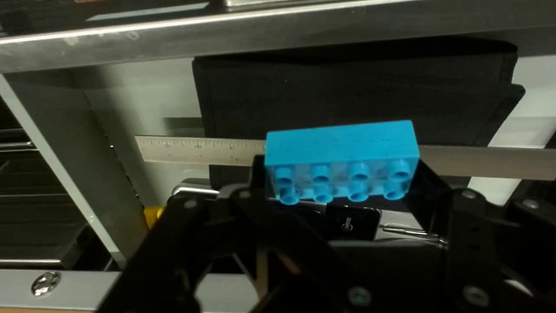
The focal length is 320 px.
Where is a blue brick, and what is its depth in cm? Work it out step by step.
Pixel: (341, 143)
Opposite edges: (267, 170), (418, 158)
Span in pixels = sqrt((418 - 267)^2 + (170 - 158)^2) = 151 px
Actual span: about 6.6 cm
Distance from the camera = focal length * actual span / span in pixels = 320 * 6.6 / 151 = 14.0 cm
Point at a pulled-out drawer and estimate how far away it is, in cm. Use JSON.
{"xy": [173, 41], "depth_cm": 17.9}
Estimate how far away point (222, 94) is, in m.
0.221
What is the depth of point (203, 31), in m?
0.174
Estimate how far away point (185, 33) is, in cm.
17.5
